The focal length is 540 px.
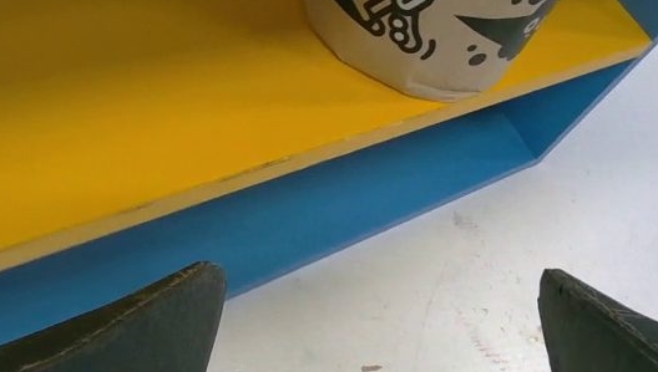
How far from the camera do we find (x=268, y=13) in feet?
0.789

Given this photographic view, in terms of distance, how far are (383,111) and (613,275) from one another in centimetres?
27.2

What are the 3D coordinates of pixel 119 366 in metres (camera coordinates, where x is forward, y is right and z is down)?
(0.099, -0.037, 0.032)

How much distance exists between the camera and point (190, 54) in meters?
0.219

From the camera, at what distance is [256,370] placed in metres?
0.299

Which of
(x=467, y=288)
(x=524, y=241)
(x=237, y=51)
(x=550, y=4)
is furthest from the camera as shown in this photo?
(x=524, y=241)

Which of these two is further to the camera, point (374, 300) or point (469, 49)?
point (374, 300)

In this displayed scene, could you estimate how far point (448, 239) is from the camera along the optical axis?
1.220 feet

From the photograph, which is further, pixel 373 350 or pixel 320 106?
pixel 373 350

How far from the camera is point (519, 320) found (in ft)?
1.150

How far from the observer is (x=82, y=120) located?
0.194 meters

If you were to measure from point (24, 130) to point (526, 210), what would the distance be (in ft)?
1.088

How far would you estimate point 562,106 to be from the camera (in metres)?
0.382

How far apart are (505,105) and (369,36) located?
0.249m

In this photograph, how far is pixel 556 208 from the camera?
1.345 ft

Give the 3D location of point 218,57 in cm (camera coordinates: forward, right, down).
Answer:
(22.1, -4.2, -5.0)

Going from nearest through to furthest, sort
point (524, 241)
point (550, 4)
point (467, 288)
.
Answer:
point (550, 4)
point (467, 288)
point (524, 241)

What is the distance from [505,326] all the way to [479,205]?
9.3cm

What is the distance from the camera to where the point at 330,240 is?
33.9cm

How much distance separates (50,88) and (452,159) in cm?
27.4

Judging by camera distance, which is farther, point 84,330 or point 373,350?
point 373,350

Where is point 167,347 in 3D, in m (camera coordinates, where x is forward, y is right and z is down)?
(0.118, -0.034, 0.035)

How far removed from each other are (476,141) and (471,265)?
0.103 m
